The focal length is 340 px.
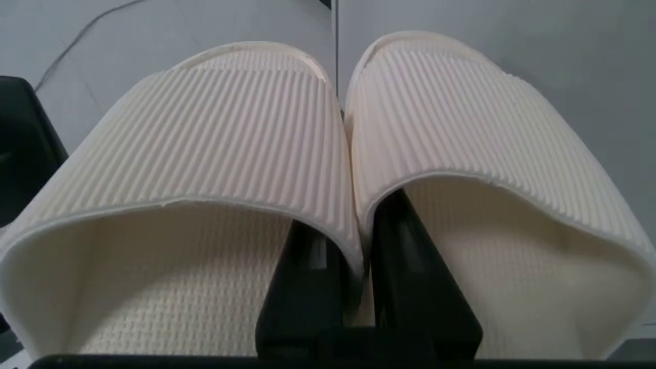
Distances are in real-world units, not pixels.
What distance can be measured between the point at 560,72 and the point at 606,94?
0.041m

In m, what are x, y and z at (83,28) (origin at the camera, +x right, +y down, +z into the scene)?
(-0.792, -0.505, 1.078)

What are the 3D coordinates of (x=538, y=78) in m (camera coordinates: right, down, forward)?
(0.202, -0.100, 0.316)

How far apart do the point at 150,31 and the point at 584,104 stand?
3.803 ft

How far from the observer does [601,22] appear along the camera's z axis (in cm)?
25.5

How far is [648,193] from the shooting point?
0.288m

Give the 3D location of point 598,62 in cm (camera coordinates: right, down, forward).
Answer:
(22.2, -9.9, 27.0)

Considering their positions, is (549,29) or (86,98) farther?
(86,98)

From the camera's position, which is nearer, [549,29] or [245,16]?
[549,29]

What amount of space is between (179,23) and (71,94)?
1.271ft

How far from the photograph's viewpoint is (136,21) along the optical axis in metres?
1.070

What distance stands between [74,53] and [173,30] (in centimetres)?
33.2

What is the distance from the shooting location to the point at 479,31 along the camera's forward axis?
343 millimetres

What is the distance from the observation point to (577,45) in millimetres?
275

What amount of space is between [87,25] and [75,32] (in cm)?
4.4

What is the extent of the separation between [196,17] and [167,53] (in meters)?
0.156

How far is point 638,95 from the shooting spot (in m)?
0.259

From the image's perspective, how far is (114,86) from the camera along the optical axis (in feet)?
3.184

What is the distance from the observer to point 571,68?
288 millimetres

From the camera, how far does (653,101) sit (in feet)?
0.832

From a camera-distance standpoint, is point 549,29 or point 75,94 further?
point 75,94
